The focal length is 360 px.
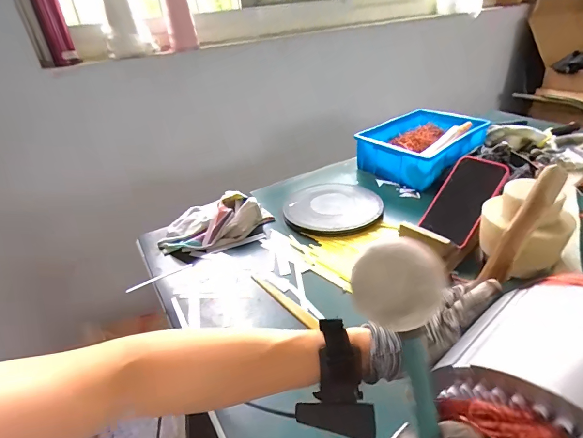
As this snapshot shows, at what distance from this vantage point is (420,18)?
140.5cm

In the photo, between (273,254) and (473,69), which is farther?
(473,69)

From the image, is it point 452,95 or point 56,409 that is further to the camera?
point 452,95

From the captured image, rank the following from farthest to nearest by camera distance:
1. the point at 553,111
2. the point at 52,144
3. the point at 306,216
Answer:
the point at 553,111 > the point at 52,144 > the point at 306,216

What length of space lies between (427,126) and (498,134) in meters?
0.16

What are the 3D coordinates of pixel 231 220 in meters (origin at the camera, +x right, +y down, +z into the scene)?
(-0.106, 0.003, 0.627)

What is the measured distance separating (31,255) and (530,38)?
2381mm

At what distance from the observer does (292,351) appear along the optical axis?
308 mm

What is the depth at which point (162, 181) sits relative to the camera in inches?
54.42

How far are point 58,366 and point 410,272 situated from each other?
0.851ft

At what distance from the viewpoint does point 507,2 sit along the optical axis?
1.47 meters

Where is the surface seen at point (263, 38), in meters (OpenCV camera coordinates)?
(-0.084, -0.548, 1.076)

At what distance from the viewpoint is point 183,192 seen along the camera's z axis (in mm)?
1424

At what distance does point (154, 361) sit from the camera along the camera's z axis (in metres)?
0.28

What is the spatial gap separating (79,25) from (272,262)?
76.0 cm

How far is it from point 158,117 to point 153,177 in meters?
0.33

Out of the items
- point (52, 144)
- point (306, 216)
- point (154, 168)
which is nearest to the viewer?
point (306, 216)

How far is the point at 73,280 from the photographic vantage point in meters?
1.64

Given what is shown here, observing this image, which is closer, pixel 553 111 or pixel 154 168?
pixel 154 168

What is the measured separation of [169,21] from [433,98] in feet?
4.43

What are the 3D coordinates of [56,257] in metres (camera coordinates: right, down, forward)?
(-1.048, 0.172, 1.589)

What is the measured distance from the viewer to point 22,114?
0.99 m

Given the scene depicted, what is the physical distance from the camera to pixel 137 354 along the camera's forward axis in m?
0.28
